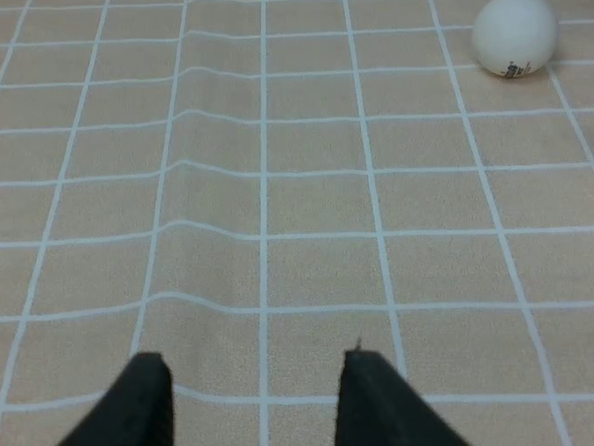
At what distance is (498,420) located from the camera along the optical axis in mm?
270

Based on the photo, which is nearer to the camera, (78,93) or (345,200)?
(345,200)

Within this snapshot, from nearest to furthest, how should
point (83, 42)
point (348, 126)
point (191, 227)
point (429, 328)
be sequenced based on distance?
1. point (429, 328)
2. point (191, 227)
3. point (348, 126)
4. point (83, 42)

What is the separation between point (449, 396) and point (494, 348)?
0.027 metres

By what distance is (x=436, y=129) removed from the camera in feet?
1.249

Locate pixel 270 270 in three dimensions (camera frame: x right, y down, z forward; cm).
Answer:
(-1.1, 1.9, 31.7)

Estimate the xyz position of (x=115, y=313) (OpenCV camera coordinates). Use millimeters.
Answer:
(-69, 35, 301)

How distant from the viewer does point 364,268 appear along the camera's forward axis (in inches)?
12.51

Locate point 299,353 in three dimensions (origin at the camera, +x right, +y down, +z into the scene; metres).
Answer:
(0.001, 0.047, 0.288)

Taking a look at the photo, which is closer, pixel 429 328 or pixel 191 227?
pixel 429 328

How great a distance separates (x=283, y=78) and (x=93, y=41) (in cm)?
11.5

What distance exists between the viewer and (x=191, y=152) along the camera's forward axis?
367 mm

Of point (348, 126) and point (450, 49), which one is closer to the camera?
point (348, 126)

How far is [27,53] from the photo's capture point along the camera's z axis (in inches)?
17.01

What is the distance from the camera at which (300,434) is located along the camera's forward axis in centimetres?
26.5

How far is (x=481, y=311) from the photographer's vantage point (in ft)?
0.992

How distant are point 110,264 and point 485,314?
5.78 inches

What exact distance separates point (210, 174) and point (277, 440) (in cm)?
13.5

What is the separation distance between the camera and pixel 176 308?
0.988ft

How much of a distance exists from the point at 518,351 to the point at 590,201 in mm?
89

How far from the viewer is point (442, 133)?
377 mm

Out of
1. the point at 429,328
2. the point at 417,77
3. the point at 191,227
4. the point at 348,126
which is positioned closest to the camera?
the point at 429,328

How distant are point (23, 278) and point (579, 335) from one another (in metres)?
0.212
